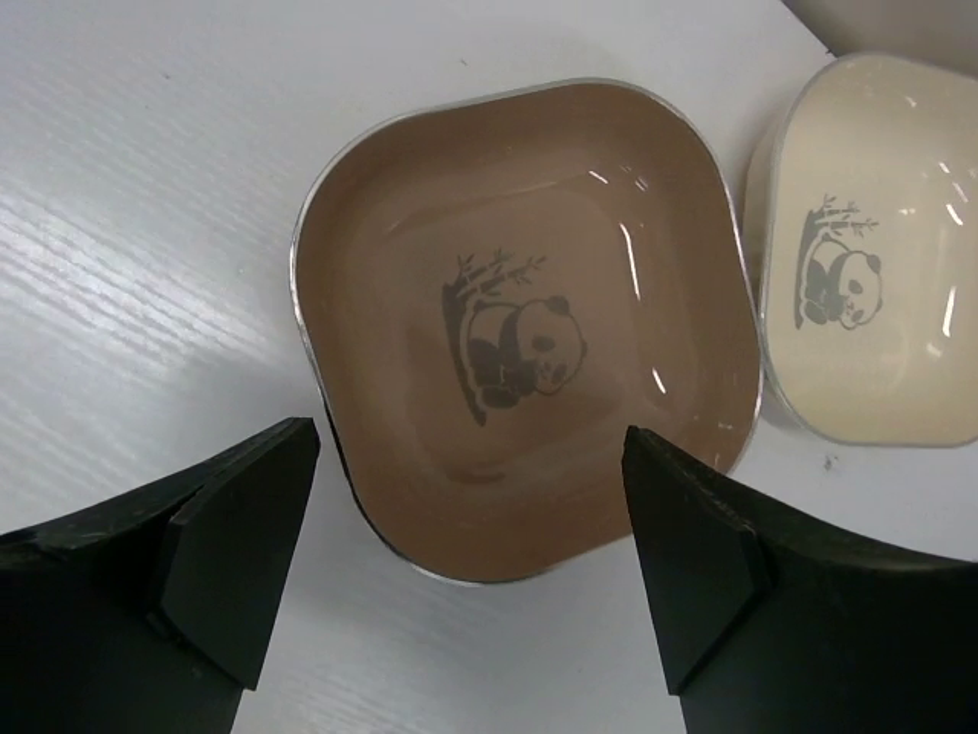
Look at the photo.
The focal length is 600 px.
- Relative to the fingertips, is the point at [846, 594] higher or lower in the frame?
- The point at [846, 594] is lower in the frame.
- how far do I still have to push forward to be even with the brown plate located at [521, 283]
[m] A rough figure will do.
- 0.08 metres along the approach axis.
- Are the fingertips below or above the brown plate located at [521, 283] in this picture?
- The fingertips appear below the brown plate located at [521, 283] in the picture.
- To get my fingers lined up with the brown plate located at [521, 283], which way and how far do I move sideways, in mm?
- 17 millimetres right, roughly.
